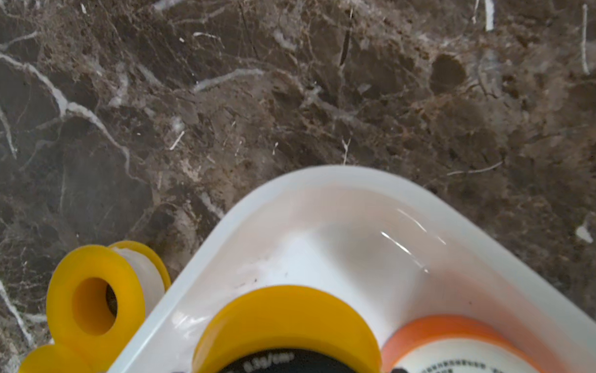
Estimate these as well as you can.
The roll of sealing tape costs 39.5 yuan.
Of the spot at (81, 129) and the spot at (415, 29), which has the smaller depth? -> The spot at (415, 29).
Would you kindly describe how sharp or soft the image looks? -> Slightly soft and blurry
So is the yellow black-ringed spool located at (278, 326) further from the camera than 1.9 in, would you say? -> Yes.
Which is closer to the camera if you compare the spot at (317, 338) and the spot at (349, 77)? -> The spot at (317, 338).
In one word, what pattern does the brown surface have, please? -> Marbled
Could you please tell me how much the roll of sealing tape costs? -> 39.5 yuan
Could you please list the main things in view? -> White tray, yellow spools, orange spool, brown stone surface
